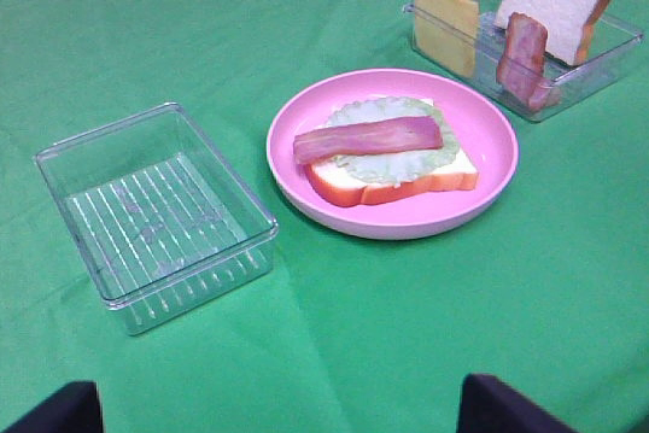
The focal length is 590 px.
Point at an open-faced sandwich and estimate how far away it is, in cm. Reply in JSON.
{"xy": [385, 150], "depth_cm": 50.5}
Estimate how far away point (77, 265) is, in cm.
47.9
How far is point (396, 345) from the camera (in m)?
0.413
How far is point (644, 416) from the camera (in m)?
0.378
